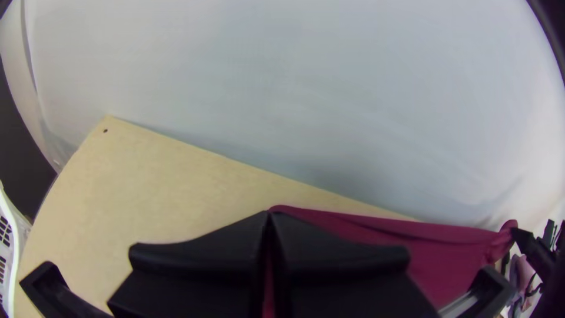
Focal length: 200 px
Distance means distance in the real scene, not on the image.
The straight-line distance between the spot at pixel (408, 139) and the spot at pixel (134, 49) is 0.308 m.
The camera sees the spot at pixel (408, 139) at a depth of 0.186 m.
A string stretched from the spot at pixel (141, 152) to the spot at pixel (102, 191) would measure 0.066 m.
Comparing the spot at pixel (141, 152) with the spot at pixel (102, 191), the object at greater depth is the spot at pixel (141, 152).
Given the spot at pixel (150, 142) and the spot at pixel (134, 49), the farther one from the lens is the spot at pixel (150, 142).
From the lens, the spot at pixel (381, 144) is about 0.199 m away.
